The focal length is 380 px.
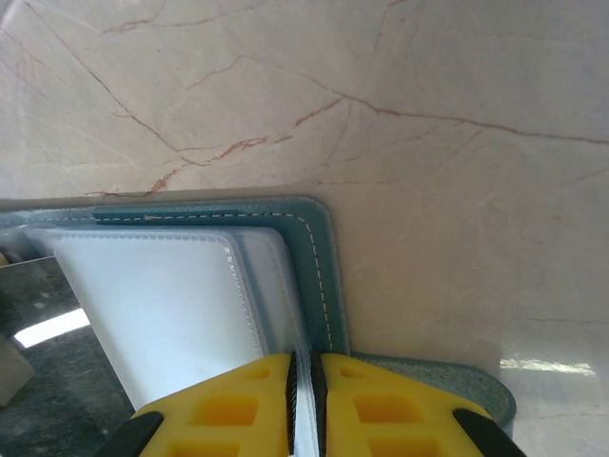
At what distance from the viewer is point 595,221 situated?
0.198 feet

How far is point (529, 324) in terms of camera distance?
0.073m

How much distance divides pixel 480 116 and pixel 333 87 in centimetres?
2.4

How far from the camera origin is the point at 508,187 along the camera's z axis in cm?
6.2

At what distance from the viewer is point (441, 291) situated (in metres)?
0.076

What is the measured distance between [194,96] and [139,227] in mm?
36

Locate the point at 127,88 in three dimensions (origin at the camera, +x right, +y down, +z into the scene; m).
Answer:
(-0.035, -0.028, 0.074)

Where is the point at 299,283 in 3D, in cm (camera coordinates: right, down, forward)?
(0.0, 1.2, 8.3)

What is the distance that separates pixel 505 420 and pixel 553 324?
0.029 meters

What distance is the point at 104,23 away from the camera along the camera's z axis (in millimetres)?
69

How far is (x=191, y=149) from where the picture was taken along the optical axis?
0.077m

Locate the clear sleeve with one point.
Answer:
(161,305)

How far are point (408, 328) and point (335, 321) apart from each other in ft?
0.053

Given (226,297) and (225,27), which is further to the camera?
(226,297)

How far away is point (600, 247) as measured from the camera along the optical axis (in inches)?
2.44

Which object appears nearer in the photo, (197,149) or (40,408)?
(197,149)

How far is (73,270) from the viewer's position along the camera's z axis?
10.3 centimetres

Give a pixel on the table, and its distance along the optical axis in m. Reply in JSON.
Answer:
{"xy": [429, 144], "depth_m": 0.062}

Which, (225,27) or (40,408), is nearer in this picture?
(225,27)
